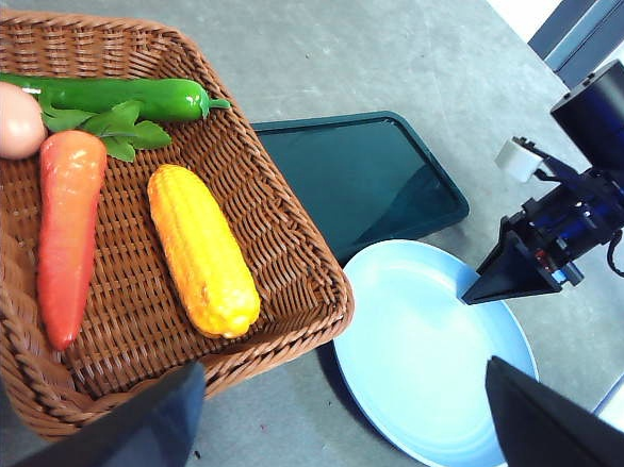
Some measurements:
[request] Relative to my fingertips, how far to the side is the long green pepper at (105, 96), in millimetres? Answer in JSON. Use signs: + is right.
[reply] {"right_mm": -171}
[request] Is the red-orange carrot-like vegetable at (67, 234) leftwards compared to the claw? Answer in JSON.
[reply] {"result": true}
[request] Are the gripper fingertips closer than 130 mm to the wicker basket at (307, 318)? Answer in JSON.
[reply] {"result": false}
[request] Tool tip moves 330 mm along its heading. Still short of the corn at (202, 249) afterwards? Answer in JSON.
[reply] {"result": false}
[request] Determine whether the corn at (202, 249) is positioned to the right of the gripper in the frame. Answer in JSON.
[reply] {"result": false}
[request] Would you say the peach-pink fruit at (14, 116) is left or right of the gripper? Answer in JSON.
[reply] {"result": "left"}
